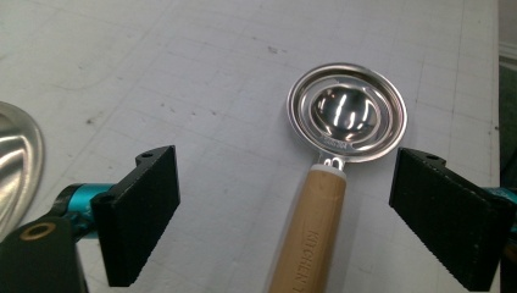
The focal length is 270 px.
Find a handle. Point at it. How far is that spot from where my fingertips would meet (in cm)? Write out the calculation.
Where the fingertips would meet: at (281, 164), depth ≈ 11.4 cm
Handle: at (300, 274), depth ≈ 12.0 cm
Ahead = object depth - fingertip depth = 12.0 - 11.4 = 0.6 cm
Right of the fingertips ≈ 0.9 cm
Down from the fingertips ≈ 5.0 cm
Distance = sqrt(ahead^2 + right^2 + down^2) = sqrt(0.6^2 + 0.9^2 + 5.0^2) = 5.1 cm
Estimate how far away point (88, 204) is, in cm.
7.1
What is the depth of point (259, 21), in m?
0.232
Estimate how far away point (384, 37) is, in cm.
21.6
